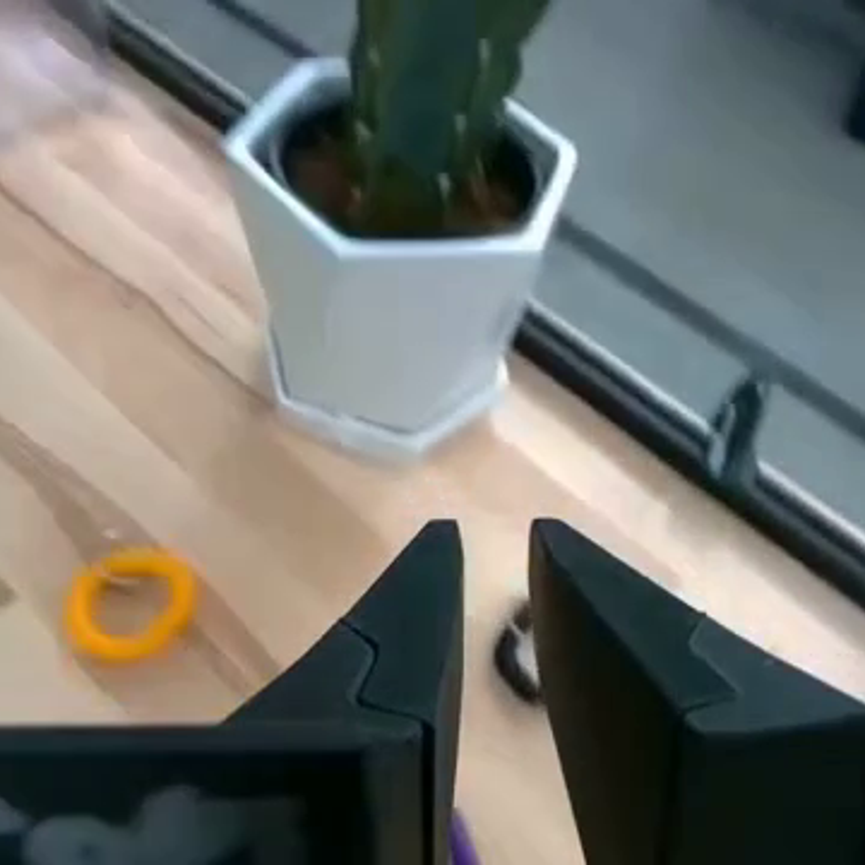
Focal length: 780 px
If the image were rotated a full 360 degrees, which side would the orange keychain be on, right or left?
left

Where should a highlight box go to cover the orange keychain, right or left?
left

